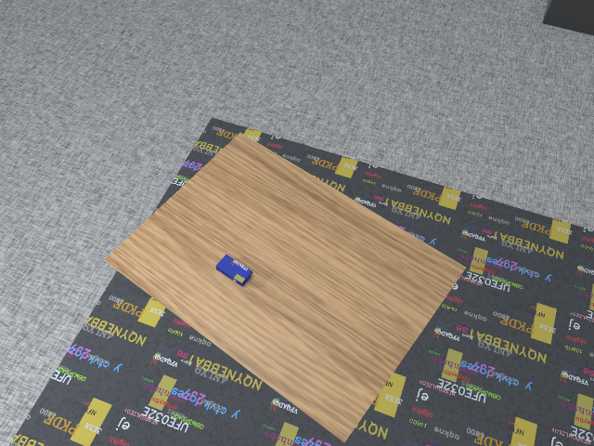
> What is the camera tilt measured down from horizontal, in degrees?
57
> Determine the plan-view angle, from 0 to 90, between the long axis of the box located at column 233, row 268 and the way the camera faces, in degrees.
55
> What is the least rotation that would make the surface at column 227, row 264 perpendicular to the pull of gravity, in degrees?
0
